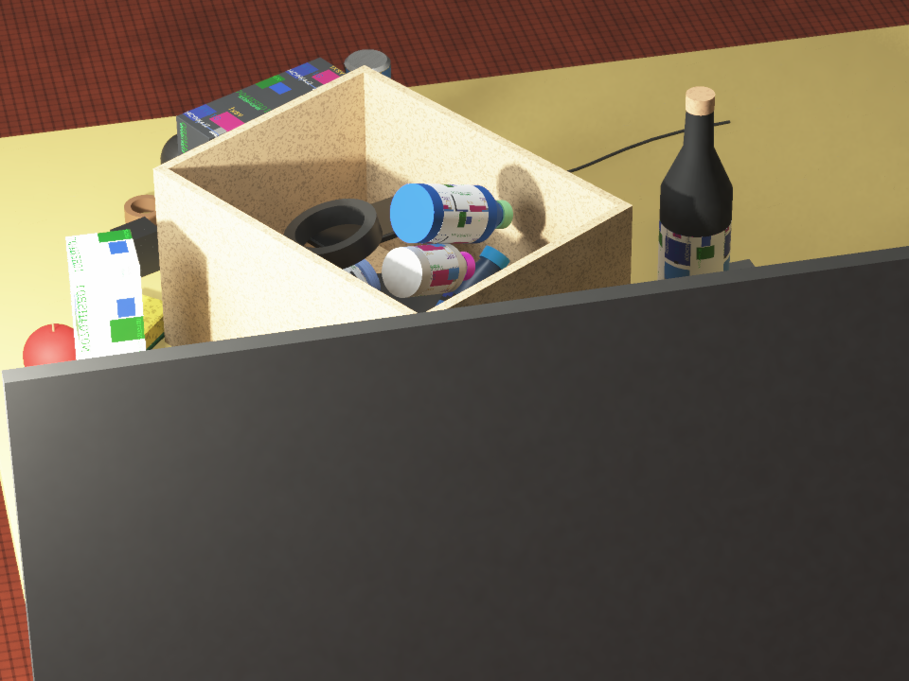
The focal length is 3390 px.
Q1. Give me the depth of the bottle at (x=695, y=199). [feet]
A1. 11.5 ft.

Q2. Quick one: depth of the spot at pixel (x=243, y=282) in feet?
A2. 11.4 ft.

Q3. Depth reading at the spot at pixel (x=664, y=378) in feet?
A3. 10.2 ft.

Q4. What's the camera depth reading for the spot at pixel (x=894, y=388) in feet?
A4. 10.4 ft.

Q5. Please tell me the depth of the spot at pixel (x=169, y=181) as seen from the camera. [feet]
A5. 11.5 ft.

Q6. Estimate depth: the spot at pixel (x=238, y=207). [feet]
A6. 11.9 ft.

